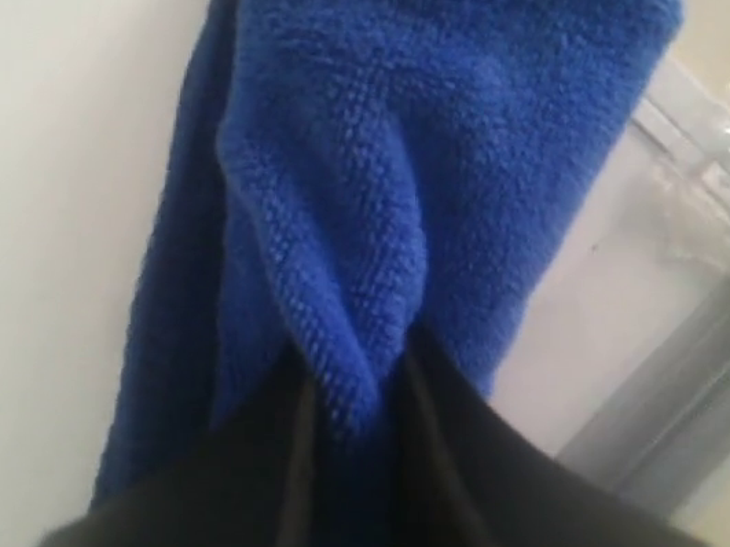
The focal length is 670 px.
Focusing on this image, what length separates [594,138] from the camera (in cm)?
11.7

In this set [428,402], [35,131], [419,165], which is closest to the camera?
[428,402]

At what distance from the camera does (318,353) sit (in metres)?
0.10

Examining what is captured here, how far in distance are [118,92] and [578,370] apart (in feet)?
0.36

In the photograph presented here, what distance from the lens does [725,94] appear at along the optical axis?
13.8cm

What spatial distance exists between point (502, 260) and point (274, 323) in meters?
0.04

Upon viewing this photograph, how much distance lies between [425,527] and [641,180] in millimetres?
89

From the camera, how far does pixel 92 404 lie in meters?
0.15

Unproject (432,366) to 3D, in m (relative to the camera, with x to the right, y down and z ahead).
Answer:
(0.010, 0.014, 0.104)

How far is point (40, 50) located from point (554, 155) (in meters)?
0.10

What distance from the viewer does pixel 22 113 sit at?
0.446 feet

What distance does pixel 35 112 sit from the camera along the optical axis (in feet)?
0.45

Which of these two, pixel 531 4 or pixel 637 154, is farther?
pixel 637 154

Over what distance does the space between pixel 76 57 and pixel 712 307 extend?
0.14 meters

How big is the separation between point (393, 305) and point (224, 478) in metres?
0.04

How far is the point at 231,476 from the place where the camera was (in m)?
0.07

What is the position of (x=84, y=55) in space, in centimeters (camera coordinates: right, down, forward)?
(-5.6, -4.4, 13.4)

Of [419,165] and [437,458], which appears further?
[419,165]

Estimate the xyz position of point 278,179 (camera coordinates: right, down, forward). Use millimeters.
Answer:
(-14, -16, 111)

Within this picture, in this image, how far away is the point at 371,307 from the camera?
0.11 m

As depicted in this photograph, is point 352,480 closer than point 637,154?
Yes

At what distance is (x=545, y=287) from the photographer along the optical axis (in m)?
0.14

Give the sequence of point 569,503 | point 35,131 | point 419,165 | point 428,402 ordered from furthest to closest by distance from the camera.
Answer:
1. point 35,131
2. point 419,165
3. point 428,402
4. point 569,503
